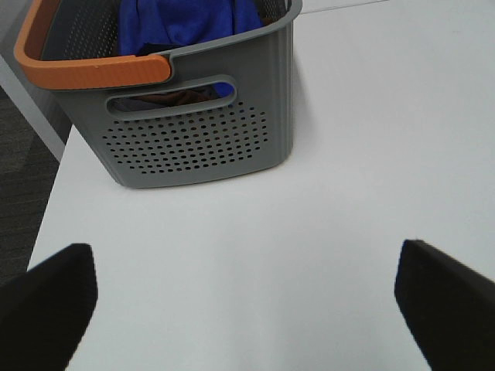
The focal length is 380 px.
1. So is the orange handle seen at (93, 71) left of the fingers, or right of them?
left
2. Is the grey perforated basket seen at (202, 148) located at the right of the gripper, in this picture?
No.
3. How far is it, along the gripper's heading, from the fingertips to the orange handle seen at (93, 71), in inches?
8.8
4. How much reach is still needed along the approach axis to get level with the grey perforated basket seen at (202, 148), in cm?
28.8
